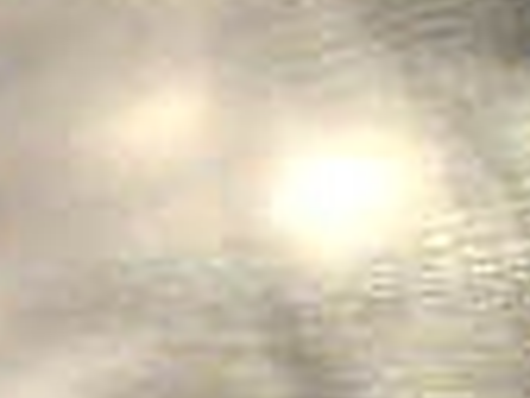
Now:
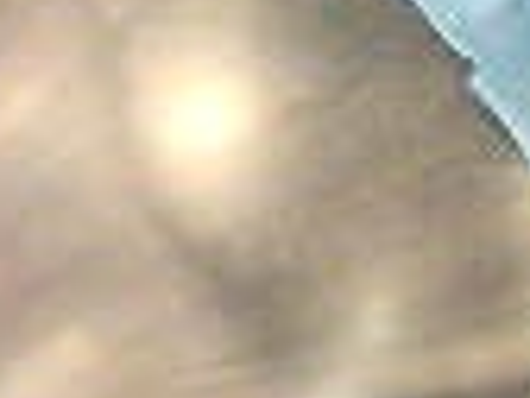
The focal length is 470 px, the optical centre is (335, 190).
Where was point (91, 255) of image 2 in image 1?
out of view
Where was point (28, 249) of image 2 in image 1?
out of view
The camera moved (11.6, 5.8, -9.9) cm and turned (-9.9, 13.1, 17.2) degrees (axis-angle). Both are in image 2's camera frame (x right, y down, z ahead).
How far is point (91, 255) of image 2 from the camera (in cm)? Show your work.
In image 1: out of view, so can't triangulate
Estimated depth ~ 27.0 cm
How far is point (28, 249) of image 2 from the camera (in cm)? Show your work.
In image 1: out of view, so can't triangulate
Estimated depth ~ 28.1 cm
